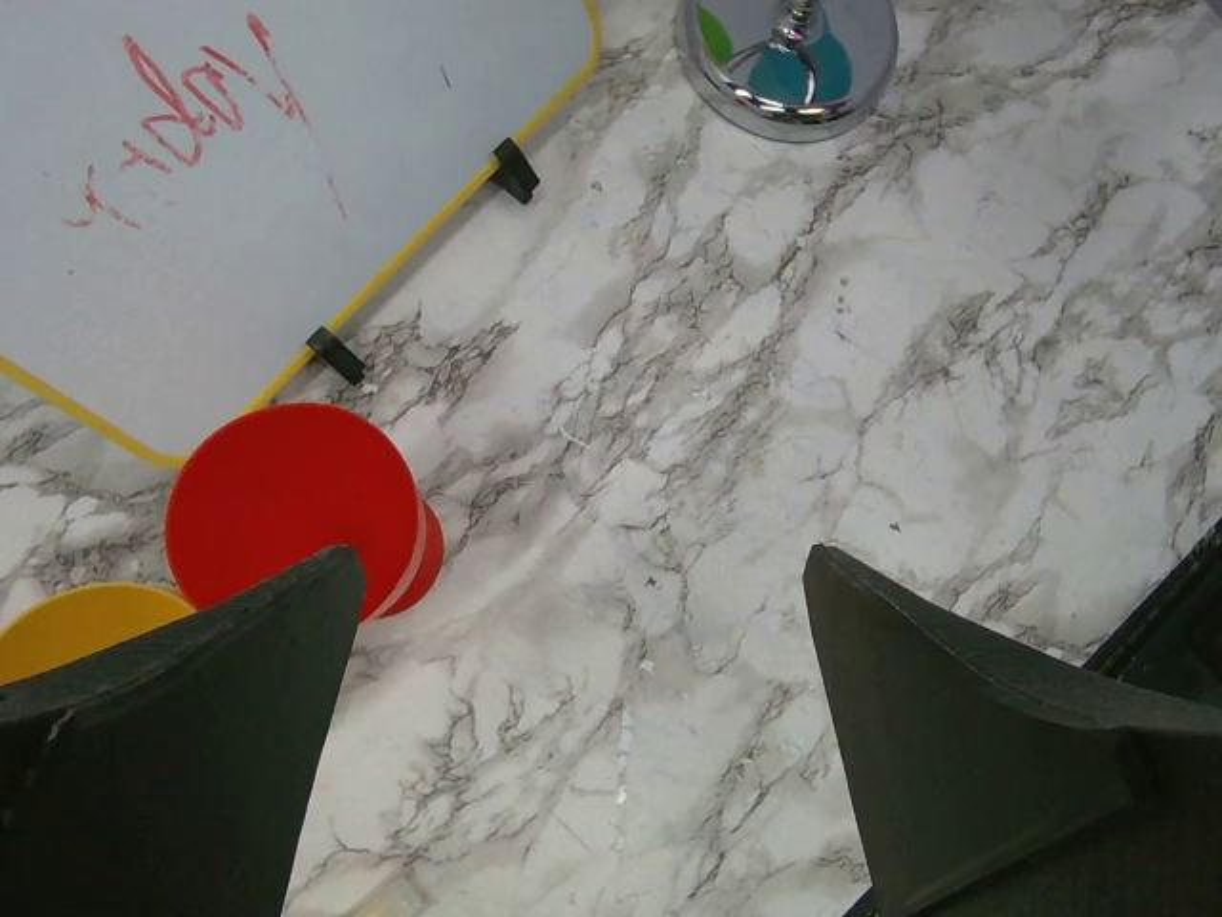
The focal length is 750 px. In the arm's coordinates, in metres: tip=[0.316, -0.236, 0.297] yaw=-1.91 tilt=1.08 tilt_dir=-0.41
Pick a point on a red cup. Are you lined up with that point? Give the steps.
Red cup: at (291, 482)
Going straight down, the gripper lands at: (542, 603)
Gap right in the picture: about -0.092 m
Gap up in the picture: about 0.036 m
Picture right, in the arm's axes = (cos(yaw), sin(yaw)) = (cos(-1.91), sin(-1.91)) = (-0.333, -0.943)
Picture up, in the arm's axes = (-sin(yaw), cos(yaw)) = (0.943, -0.333)
Move = gap right * picture right + gap up * picture up = -0.092 * (-0.333, -0.943) + 0.036 * (0.943, -0.333) = (0.065, 0.075) m
Goal = tip + move = (0.316, -0.236) + (0.065, 0.075) = (0.381, -0.161) m
Distance to move = sqrt(0.065^2 + 0.075^2) = 0.099 m
Lined up (within 0.02 m)? 0.099 >= 0.02, so no
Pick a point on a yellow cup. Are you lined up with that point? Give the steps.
Yellow cup: at (83, 621)
Going straight down, the gripper lands at: (542, 603)
Gap right in the picture: about -0.160 m
Gap up in the picture: about -0.011 m
Picture right, in the arm's axes = (cos(yaw), sin(yaw)) = (cos(-1.91), sin(-1.91)) = (-0.333, -0.943)
Picture up, in the arm's axes = (-sin(yaw), cos(yaw)) = (0.943, -0.333)
Move = gap right * picture right + gap up * picture up = -0.160 * (-0.333, -0.943) + (-0.011) * (0.943, -0.333) = (0.043, 0.155) m
Goal = tip + move = (0.316, -0.236) + (0.043, 0.155) = (0.359, -0.081) m
Distance to move = sqrt(0.043^2 + 0.155^2) = 0.161 m
Lined up (within 0.02 m)? 0.161 >= 0.02, so no
